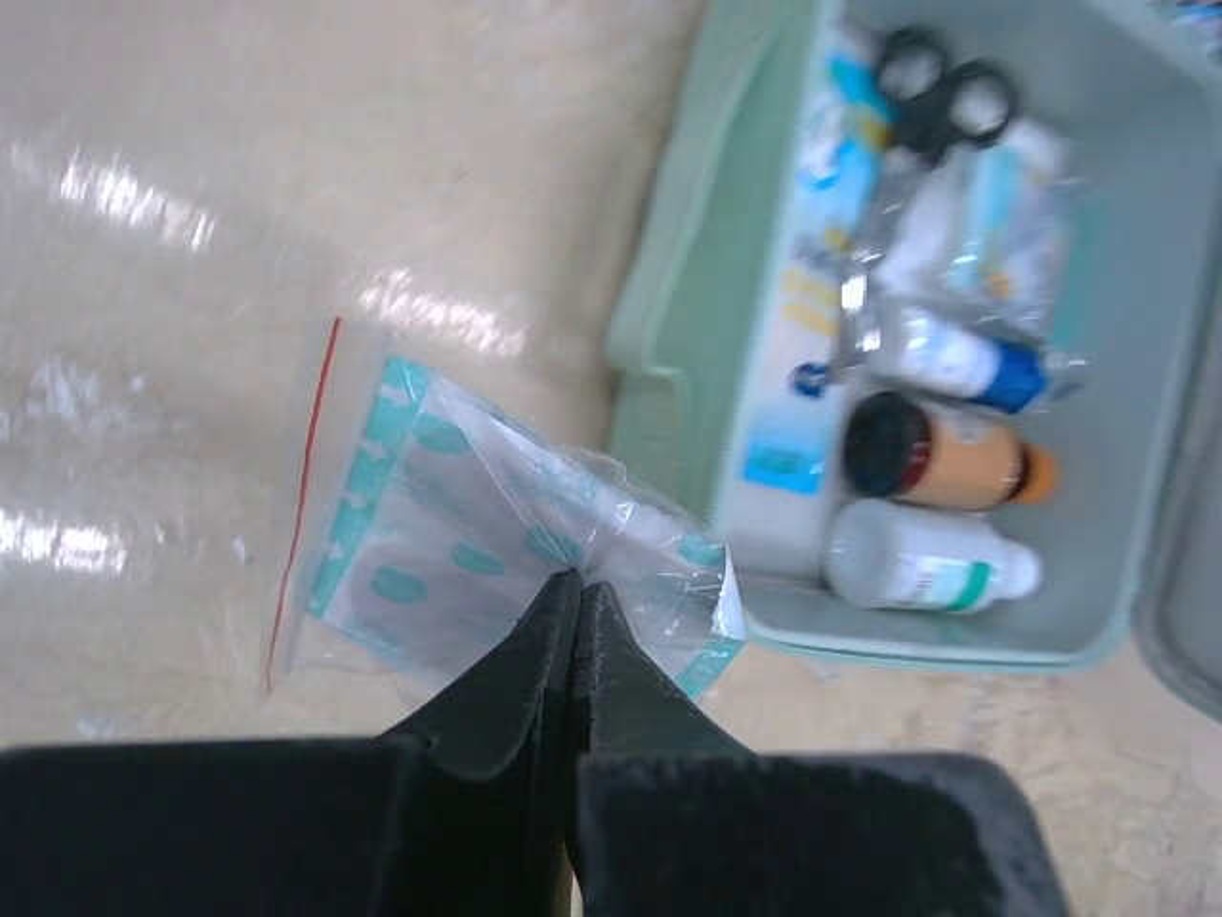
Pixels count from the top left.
**Question:** the white bottle at pixel (898, 554), width
**Answer:** About 4.0 centimetres across.

**Question:** From where this photo was taken, how far away is the white bottle at pixel (898, 554)?
**Answer:** Estimated at 29.8 centimetres.

